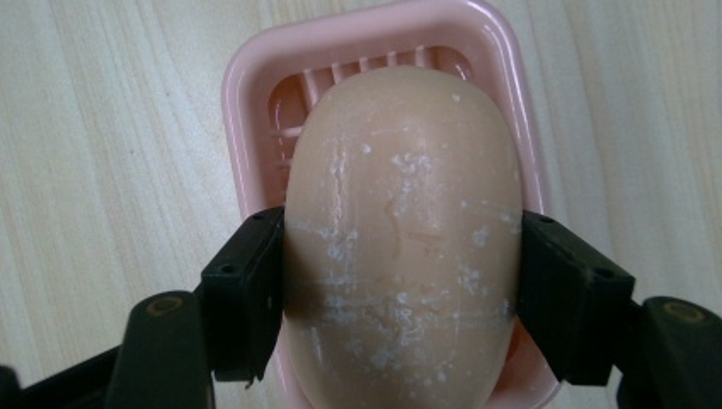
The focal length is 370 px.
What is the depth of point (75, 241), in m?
0.141
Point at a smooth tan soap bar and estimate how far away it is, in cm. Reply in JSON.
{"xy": [402, 241], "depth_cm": 6.9}
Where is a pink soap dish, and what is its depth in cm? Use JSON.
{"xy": [450, 36], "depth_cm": 10.4}
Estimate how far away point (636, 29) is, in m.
0.131
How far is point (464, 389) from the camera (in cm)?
7.3
